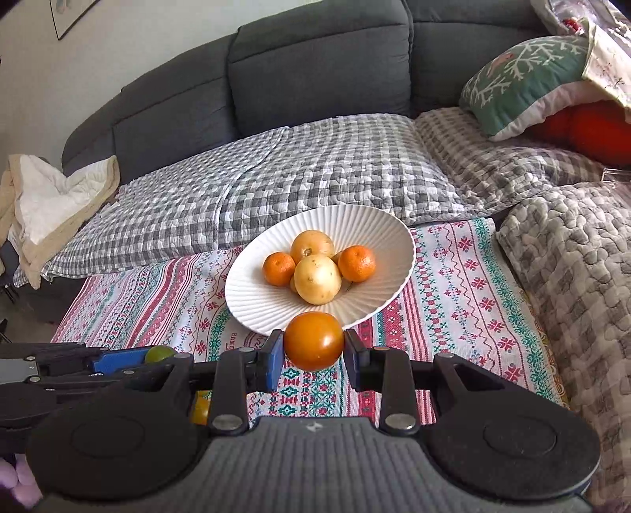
1. Give me the depth of the point at x=303, y=256.
The point at x=303, y=256 is at a depth of 328 mm.
2. Give me the depth of the point at x=174, y=66.
The point at x=174, y=66 is at a depth of 827 mm.
3. Give me the depth of the point at x=363, y=304.
The point at x=363, y=304 is at a depth of 261 mm.
4. Give me the depth of the point at x=357, y=181.
The point at x=357, y=181 is at a depth of 397 mm.
5. Give me the depth of the point at x=444, y=55.
The point at x=444, y=55 is at a depth of 584 mm.
6. Give me the depth of the point at x=540, y=380.
The point at x=540, y=380 is at a depth of 171 mm.
7. If I'm looking through this camera, how far away is the point at x=219, y=156?
In this image, the depth of the point at x=219, y=156 is roughly 738 mm.
